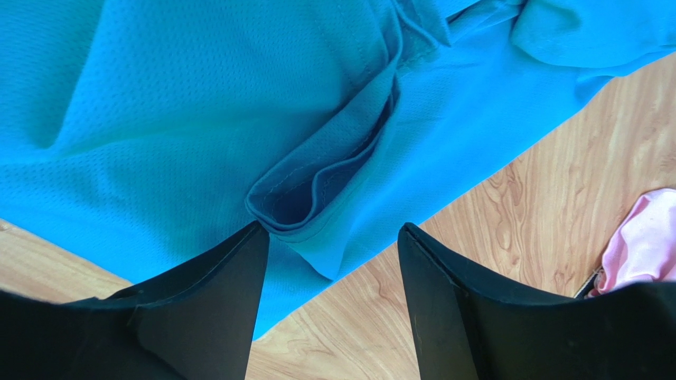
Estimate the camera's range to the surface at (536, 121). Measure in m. Its depth is about 0.203 meters.
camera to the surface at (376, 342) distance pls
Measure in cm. The camera is 29.6 centimeters from the surface at (376, 342).
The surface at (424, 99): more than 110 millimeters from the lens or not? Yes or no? Yes
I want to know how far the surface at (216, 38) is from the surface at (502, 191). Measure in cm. approx 22.1 centimeters
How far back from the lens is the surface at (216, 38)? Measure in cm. About 11.1 centimeters from the camera.
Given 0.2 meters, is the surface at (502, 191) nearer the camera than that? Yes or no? No
